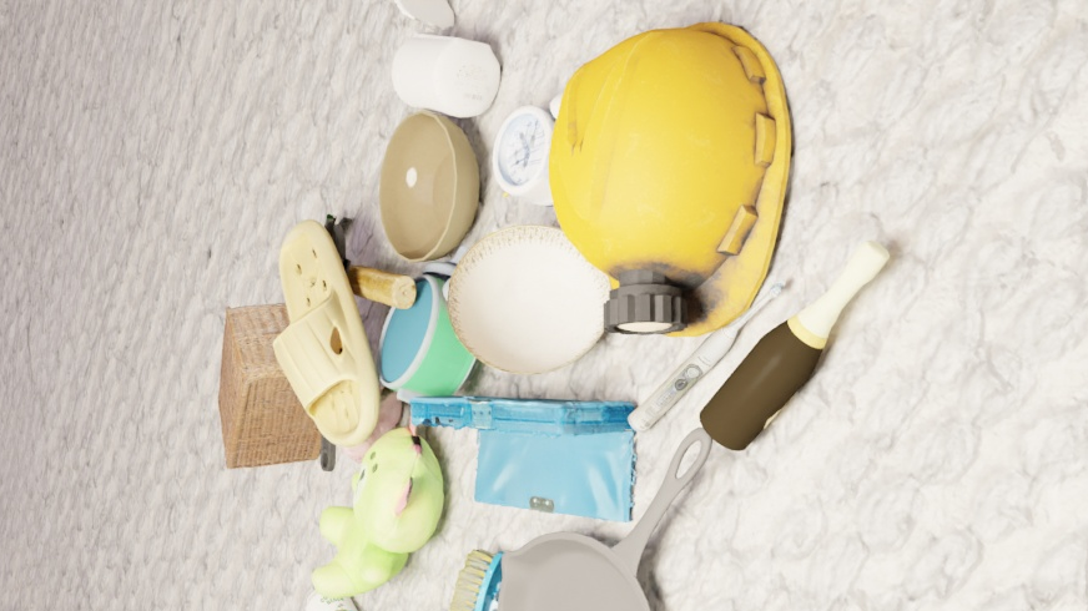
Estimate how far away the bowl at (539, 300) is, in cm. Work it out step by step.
Endpoints: (446, 296), (610, 296)
Physical span ≈ 14.7 cm
Span in the image = 610 - 446 = 164 px
Focal length ≈ 1140 px
Depth = focal length × physical span / span in the image = 1140 × 14.7 / 164 = 102.2 cm
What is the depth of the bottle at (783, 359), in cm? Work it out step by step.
Endpoints: (880, 243), (717, 441)
Physical span ≈ 18.6 cm
Span in the image = √((880 - 717)² + (441 - 243)²) = 256 px
Depth = focal length × physical span / span in the image = 1140 × 18.6 / 256 = 82.8 cm
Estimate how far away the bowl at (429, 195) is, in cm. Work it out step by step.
Endpoints: (425, 110), (425, 261)
Physical span ≈ 15.6 cm
Span in the image = 261 - 110 = 151 px
Depth = focal length × physical span / span in the image = 1140 × 15.6 / 151 = 117.8 cm
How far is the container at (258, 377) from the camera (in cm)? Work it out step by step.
Endpoints: (256, 304), (276, 464)
Physical span ≈ 19.1 cm
Span in the image = √((276 - 256)² + (464 - 304)²) = 161 px
Depth = focal length × physical span / span in the image = 1140 × 19.1 / 161 = 135.2 cm
